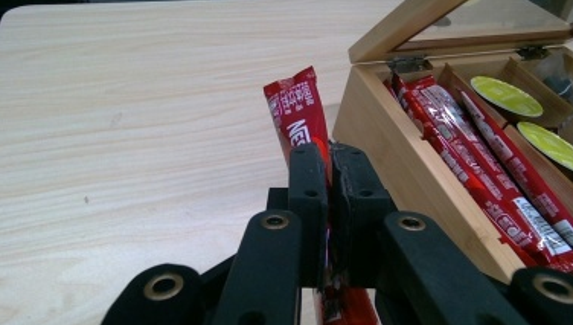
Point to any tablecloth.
No tablecloth in view, so I can't say.
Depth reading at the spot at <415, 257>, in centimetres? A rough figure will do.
6 cm.
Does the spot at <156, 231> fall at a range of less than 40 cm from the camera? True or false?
True.
